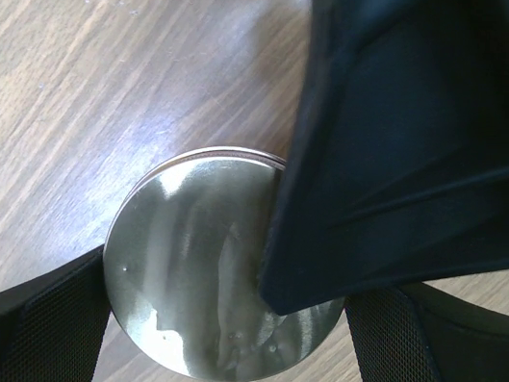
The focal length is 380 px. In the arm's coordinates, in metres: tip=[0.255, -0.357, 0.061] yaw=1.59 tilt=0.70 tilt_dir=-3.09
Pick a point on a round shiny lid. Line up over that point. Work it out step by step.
Round shiny lid: pixel (185, 244)
Where the gripper would land: (226, 251)
Error right in the image ≈ -0.011 m
Error up in the image ≈ 0.011 m
Image right, in the arm's axes = (cos(yaw), sin(yaw)) = (cos(1.59), sin(1.59)) = (-0.019, 1.000)
Image up, in the arm's axes = (-sin(yaw), cos(yaw)) = (-1.000, -0.019)
Move = error right · image right + error up · image up = -0.011 · (-0.019, 1.000) + 0.011 · (-1.000, -0.019) = (-0.011, -0.011) m
New position = tip + move = (0.255, -0.357) + (-0.011, -0.011) = (0.244, -0.368) m
Distance to move = √((-0.011)² + (-0.011)²) = 0.016 m
Lined up before the move (within 0.02 m)? 0.016 < 0.02, so yes
